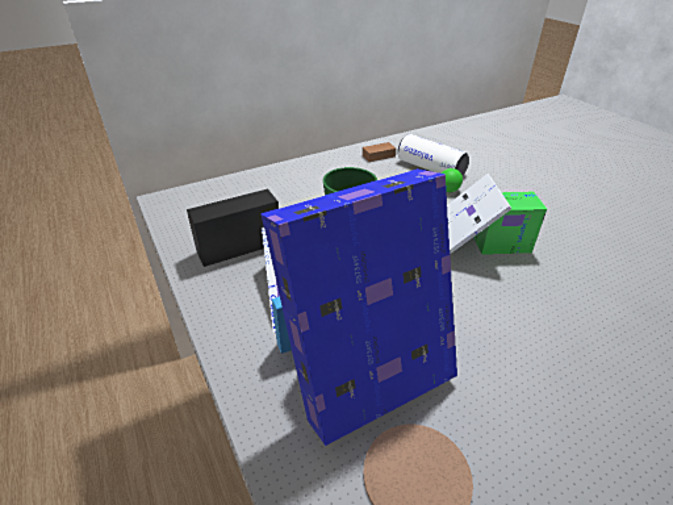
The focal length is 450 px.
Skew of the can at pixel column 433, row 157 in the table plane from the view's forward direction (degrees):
49 degrees
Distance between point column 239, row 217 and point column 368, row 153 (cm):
36.8 cm
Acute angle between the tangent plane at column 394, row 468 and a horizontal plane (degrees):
0 degrees
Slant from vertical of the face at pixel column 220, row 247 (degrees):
0 degrees
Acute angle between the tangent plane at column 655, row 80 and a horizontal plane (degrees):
90 degrees
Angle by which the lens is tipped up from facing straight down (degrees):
52 degrees
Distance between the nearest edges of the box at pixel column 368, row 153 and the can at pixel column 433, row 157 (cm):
1.5 cm
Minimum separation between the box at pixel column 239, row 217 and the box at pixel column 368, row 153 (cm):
29.2 cm
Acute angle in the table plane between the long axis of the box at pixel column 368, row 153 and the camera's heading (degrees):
66 degrees
